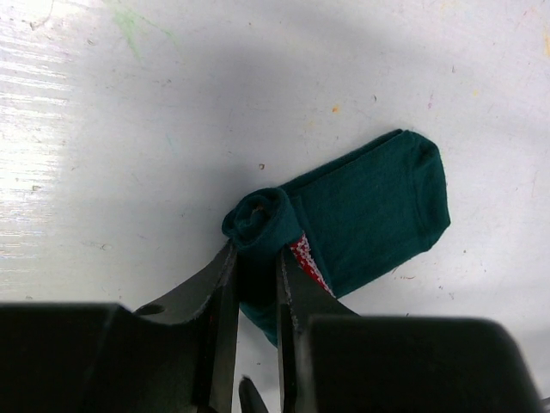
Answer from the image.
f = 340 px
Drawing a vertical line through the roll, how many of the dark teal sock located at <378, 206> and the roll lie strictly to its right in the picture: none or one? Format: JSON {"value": "one"}
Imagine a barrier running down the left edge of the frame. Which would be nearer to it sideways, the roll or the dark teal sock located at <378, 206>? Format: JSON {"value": "the roll"}
